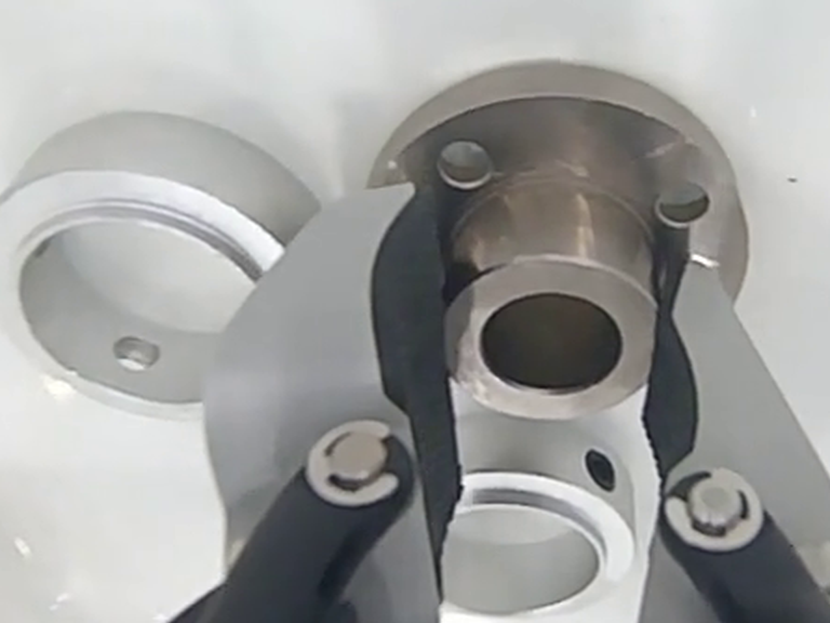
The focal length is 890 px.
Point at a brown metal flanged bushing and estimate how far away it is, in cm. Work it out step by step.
Pixel: (555, 164)
Opposite edges: (449, 279), (729, 166)
Apparent span = √((729 − 449)² + (279 − 166)²) = 302 px
Physical span ≈ 4.1 cm
Distance from the camera = focal length × physical span / apparent span = 890 × 4.1 / 302 = 12.1 cm
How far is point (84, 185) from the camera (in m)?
0.114
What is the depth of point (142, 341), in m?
0.143
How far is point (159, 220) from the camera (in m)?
0.118
